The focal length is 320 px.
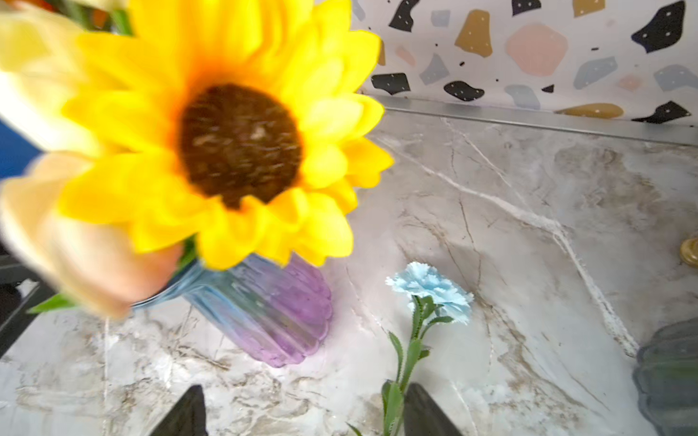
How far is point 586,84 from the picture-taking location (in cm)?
38.8

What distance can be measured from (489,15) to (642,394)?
33.9 cm

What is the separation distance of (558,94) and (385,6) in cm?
22.3

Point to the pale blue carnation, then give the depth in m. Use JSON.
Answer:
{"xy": [431, 286], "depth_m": 0.287}

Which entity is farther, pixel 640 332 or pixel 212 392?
pixel 212 392

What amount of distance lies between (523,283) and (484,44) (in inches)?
9.93

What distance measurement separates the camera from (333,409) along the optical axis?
30.4 cm

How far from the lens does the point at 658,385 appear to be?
242mm

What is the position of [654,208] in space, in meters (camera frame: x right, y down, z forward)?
(0.273, -0.008, 0.333)

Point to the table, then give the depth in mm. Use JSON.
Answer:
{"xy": [499, 212], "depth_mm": 362}

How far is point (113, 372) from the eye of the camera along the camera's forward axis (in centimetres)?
36.8

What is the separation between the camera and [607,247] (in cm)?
32.5

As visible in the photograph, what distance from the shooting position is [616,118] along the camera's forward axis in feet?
1.320

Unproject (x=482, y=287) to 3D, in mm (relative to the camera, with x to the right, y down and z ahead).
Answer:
(125, 62, 330)

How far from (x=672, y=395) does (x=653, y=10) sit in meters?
0.291

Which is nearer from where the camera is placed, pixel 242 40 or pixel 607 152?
pixel 242 40

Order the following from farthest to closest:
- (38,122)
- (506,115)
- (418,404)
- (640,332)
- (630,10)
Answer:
(506,115), (630,10), (640,332), (418,404), (38,122)

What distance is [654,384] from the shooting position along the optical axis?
244 mm

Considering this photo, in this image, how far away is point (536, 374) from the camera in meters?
0.289
